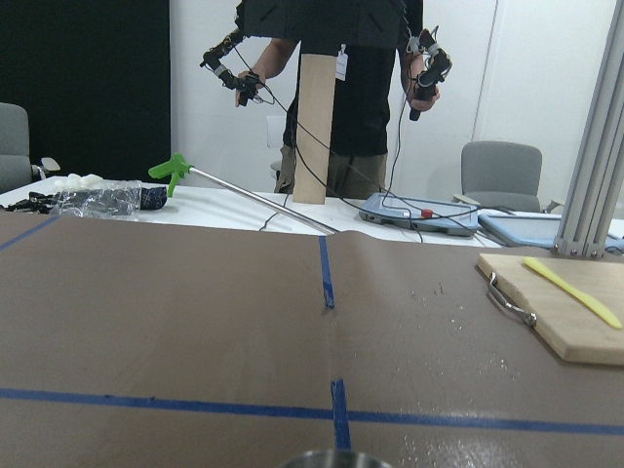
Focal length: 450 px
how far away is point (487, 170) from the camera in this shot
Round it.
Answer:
approximately 227 cm
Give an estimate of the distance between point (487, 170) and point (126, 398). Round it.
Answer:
approximately 224 cm
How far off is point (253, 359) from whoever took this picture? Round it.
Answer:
approximately 38 cm
